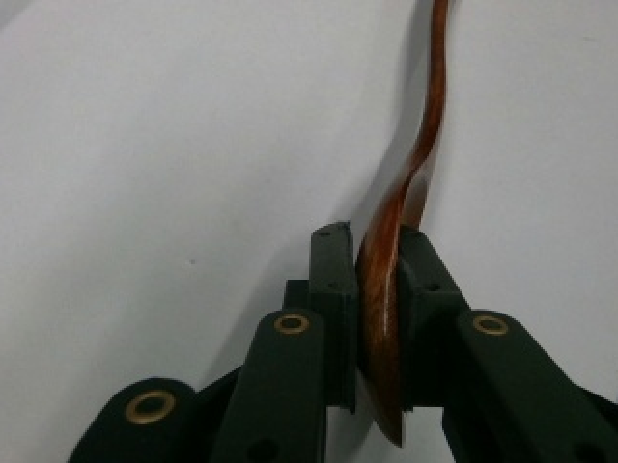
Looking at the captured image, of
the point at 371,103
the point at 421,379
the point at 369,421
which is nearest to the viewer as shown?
the point at 421,379

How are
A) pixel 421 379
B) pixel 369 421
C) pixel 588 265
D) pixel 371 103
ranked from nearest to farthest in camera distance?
1. pixel 421 379
2. pixel 369 421
3. pixel 588 265
4. pixel 371 103

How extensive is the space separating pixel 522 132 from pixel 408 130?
42 mm

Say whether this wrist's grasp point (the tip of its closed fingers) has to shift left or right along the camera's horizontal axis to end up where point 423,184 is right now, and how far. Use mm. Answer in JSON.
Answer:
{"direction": "right", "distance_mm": 22}

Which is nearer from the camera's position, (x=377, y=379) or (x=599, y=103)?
(x=377, y=379)

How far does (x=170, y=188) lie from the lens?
0.13m

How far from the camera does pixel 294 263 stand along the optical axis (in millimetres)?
123

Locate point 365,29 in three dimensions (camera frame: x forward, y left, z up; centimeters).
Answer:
(16.1, -2.2, 7.8)

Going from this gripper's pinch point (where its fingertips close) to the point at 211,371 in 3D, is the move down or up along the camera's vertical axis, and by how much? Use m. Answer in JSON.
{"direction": "down", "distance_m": 0.029}

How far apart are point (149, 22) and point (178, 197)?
75 millimetres

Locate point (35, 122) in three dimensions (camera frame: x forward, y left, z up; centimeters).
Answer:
(13.9, 8.8, 3.5)

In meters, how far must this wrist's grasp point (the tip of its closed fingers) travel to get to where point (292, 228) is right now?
0.03

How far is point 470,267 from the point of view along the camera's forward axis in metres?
0.12

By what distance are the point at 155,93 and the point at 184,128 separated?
18 millimetres

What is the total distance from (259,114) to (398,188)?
0.06 m

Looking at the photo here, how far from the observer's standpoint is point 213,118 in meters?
0.14

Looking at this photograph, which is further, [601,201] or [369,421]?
[601,201]

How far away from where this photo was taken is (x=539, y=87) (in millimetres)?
153

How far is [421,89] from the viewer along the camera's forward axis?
15.1 centimetres

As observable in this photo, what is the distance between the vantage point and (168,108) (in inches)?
5.64

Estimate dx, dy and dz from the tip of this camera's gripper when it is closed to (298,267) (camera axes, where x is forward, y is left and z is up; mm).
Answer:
(10, 18, -3)

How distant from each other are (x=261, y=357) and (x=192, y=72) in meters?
0.12

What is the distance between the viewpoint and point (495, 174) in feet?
0.45

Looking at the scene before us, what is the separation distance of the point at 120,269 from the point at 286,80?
8.4 cm

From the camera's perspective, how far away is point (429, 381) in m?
0.08

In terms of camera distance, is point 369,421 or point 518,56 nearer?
point 369,421

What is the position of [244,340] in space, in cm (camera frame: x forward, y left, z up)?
(11.5, 1.7, -3.0)
